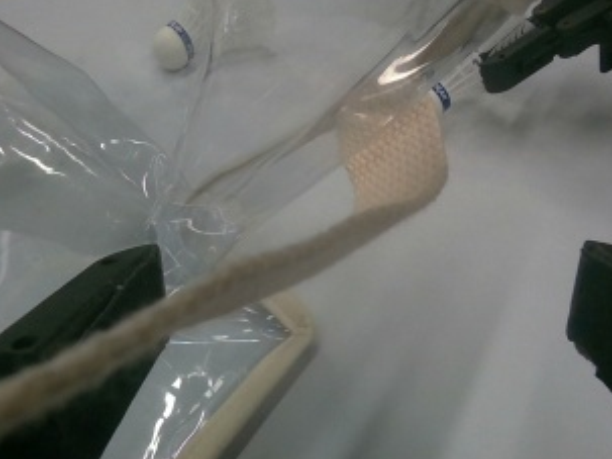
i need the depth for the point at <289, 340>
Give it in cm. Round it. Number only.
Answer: 16
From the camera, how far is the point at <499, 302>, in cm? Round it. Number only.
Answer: 19
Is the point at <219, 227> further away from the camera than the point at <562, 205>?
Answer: no
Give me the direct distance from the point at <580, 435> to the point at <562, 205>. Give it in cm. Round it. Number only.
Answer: 13
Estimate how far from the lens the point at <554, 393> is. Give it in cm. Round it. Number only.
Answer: 17
